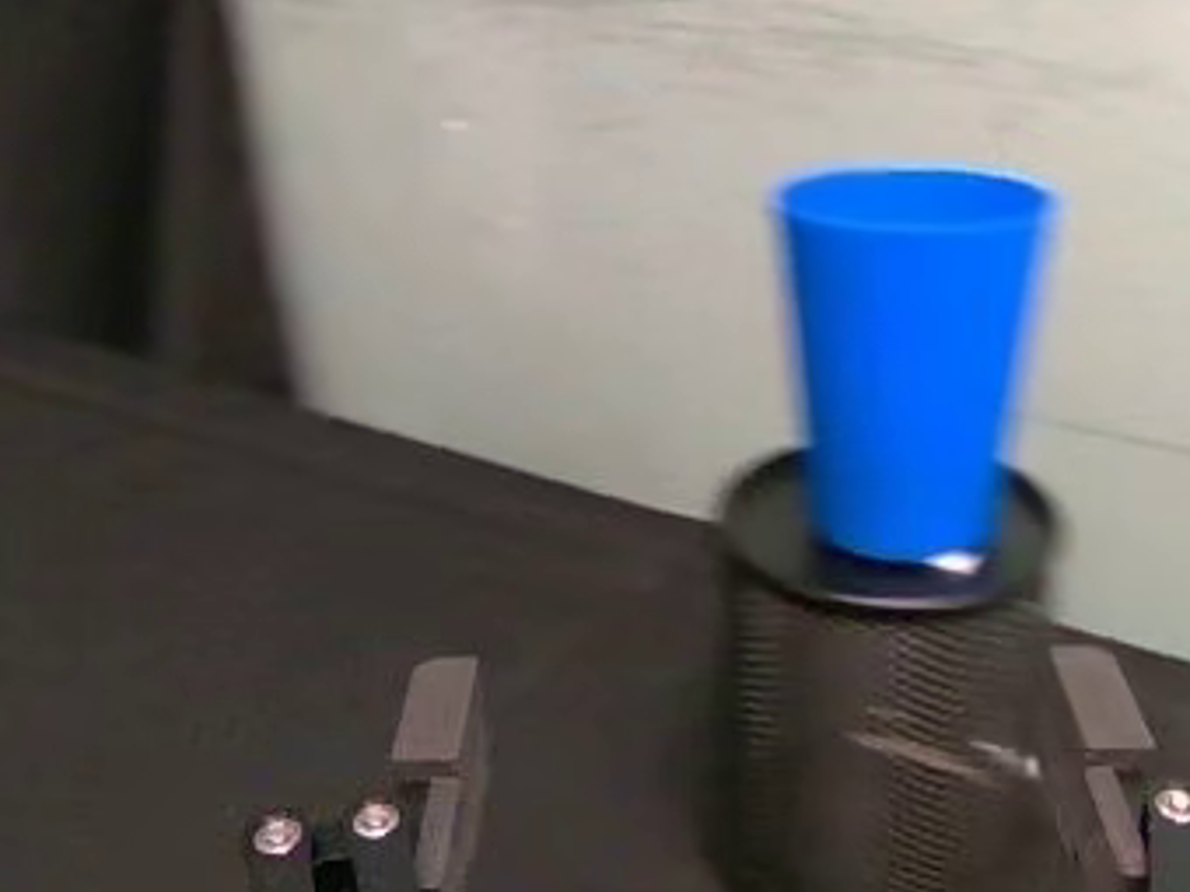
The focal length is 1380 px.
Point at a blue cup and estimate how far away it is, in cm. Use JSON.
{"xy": [911, 260], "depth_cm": 28.9}
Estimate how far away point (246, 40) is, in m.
1.031
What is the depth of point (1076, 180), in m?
0.693
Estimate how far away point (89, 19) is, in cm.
91.9
